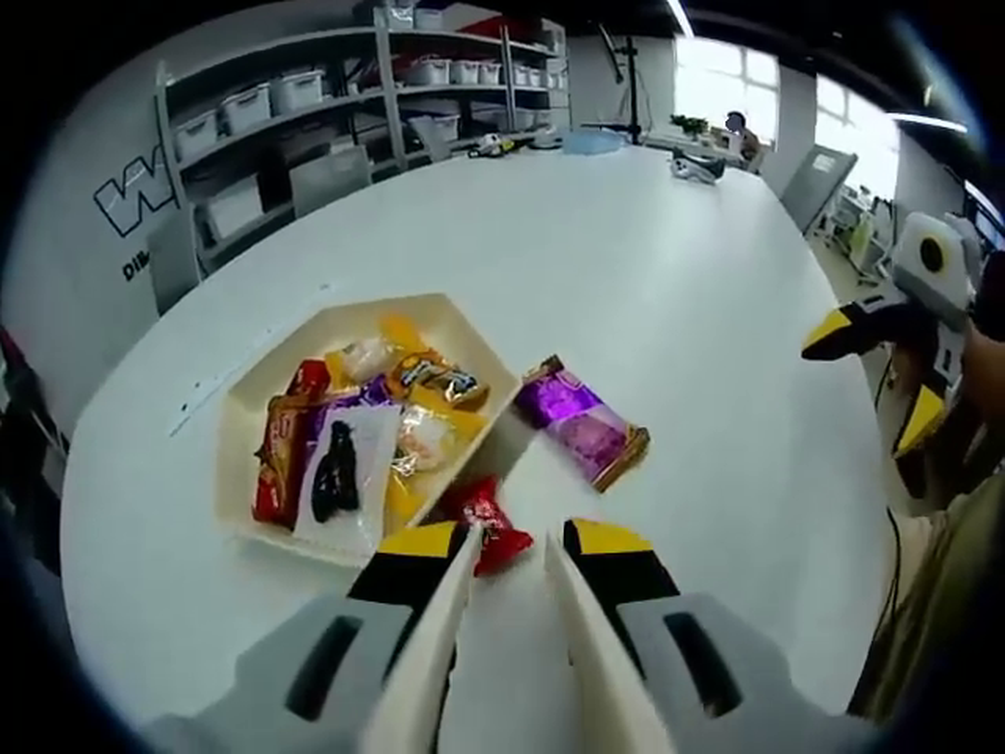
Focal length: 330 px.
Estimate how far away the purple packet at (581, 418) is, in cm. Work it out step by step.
True span ≈ 3.4 cm
Edge pixels: (557, 442), (601, 399)
Span in the image = √((601 − 557)² + (442 − 399)²) = 62 px
Distance from the camera = focal length × true span ÷ span in the image = 330 × 3.4 ÷ 62 = 18.1 cm
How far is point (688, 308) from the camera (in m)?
0.265
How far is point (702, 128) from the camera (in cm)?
230.2
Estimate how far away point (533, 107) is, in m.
3.020
